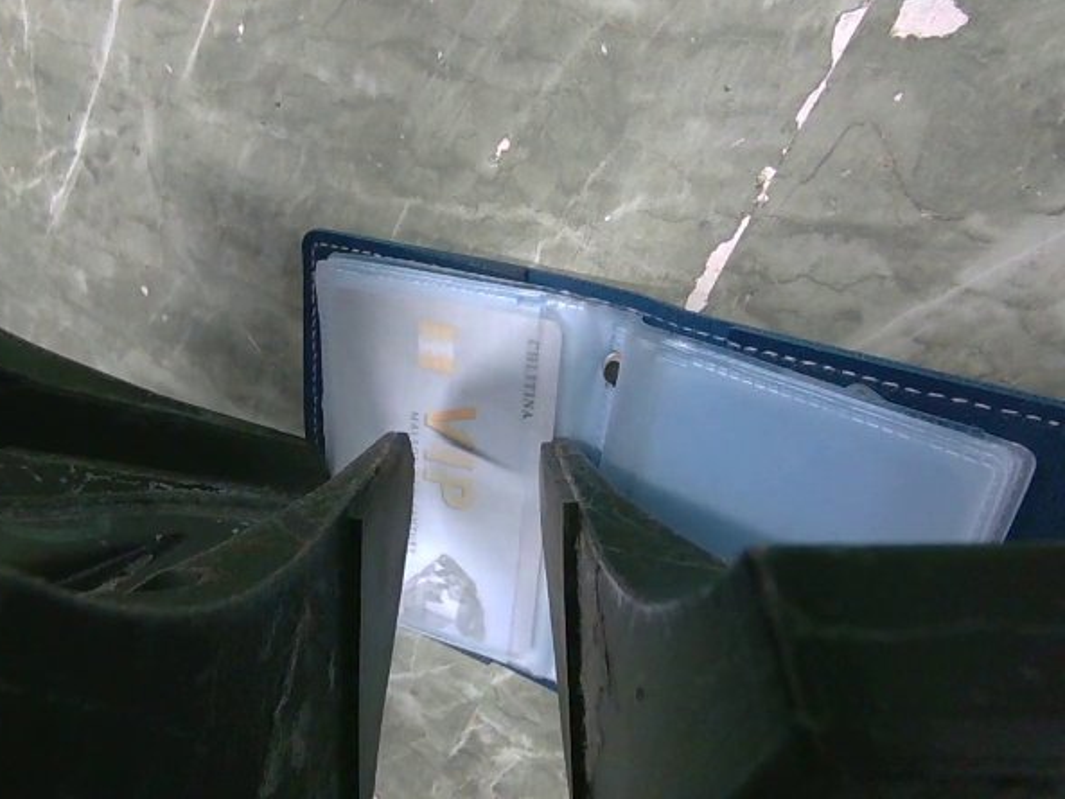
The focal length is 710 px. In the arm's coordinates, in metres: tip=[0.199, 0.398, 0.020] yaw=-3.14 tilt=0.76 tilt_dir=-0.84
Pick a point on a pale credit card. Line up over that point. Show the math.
Pale credit card: pixel (448, 367)
Spot straight below the gripper: (500, 435)
Gap right in the image ≈ -0.012 m
Gap up in the image ≈ 0.014 m
Image right, in the arm's axes = (cos(yaw), sin(yaw)) = (cos(-3.14), sin(-3.14)) = (-1.000, -0.002)
Image up, in the arm's axes = (-sin(yaw), cos(yaw)) = (0.002, -1.000)
Move = gap right × image right + gap up × image up = -0.012 × (-1.000, -0.002) + 0.014 × (0.002, -1.000) = (0.012, -0.014) m
Goal = tip + move = (0.199, 0.398) + (0.012, -0.014) = (0.211, 0.384) m
Length of the move = √(0.012² + (-0.014)²) = 0.018 m
Already lined up (within 0.02 m)? 0.018 < 0.02, so yes
